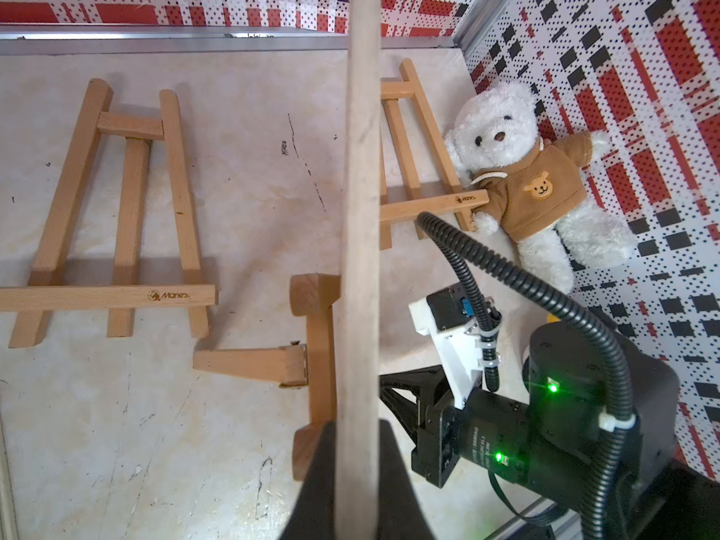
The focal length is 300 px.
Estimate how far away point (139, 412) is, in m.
0.319
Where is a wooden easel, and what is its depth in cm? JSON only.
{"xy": [44, 297], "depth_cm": 27.9}
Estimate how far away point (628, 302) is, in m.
0.462
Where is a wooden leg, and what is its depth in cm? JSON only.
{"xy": [32, 321], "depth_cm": 29.5}
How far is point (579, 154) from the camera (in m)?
0.442
